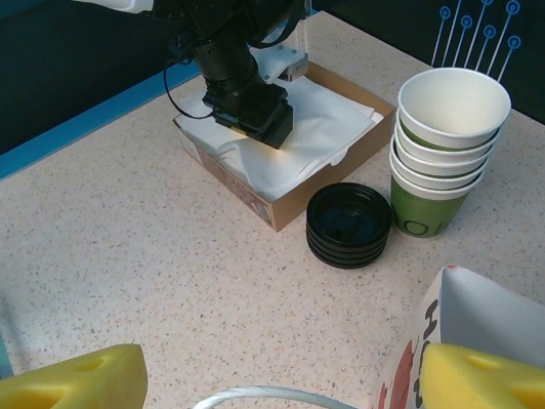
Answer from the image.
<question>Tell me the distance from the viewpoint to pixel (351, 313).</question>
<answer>About 0.416 meters.</answer>
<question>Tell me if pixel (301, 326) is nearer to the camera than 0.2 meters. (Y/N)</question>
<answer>N</answer>
